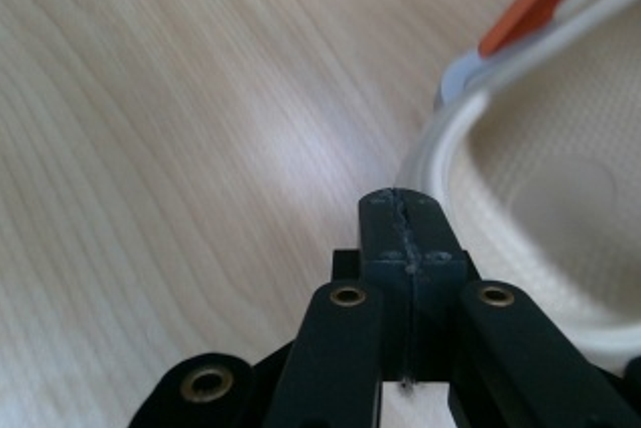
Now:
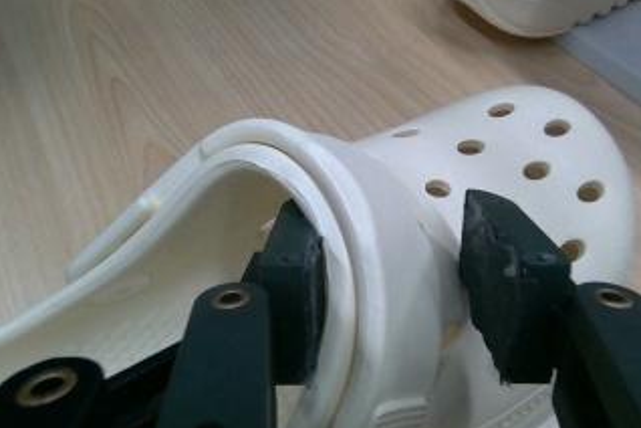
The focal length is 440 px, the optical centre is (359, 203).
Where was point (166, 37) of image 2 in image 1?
out of view
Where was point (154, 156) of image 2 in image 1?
out of view
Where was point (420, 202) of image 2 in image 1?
out of view
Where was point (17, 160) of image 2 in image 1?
out of view
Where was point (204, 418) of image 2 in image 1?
on the gripper
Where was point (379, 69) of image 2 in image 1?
hidden
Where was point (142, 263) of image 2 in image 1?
out of view
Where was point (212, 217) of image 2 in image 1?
out of view
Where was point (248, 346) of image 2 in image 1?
on the gripper
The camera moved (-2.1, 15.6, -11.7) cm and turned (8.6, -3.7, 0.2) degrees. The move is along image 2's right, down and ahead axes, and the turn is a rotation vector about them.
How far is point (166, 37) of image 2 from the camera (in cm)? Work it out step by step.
In image 1: out of view, so can't triangulate
Estimated depth ≈ 26.9 cm
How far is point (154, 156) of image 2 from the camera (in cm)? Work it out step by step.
In image 1: out of view, so can't triangulate
Estimated depth ≈ 22.1 cm
